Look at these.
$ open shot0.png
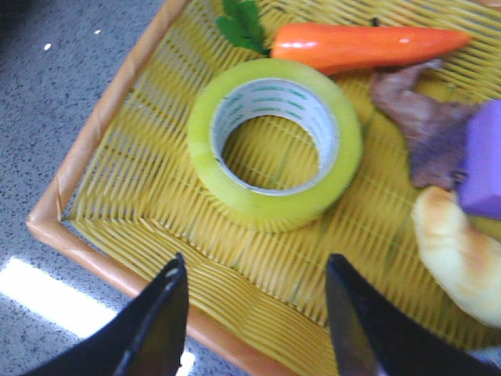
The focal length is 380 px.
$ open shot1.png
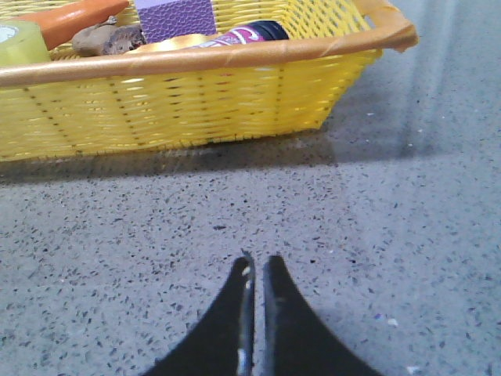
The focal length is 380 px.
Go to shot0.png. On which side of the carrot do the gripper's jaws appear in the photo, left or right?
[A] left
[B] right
A

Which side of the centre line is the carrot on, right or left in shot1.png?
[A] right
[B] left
B

